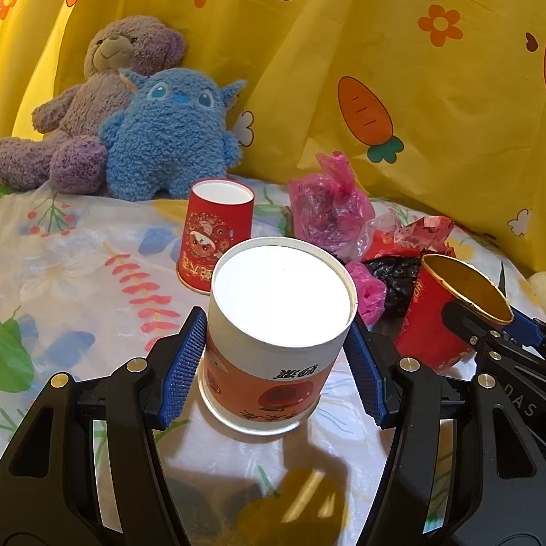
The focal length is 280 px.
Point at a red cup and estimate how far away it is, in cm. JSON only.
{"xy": [219, 214], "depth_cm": 20.5}
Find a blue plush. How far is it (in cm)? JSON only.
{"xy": [171, 140], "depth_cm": 31.1}
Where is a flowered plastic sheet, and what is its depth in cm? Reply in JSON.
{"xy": [79, 266], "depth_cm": 21.7}
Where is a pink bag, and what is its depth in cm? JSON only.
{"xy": [331, 210], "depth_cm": 29.8}
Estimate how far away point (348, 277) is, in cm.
10.5
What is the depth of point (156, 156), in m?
0.311
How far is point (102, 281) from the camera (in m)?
0.213
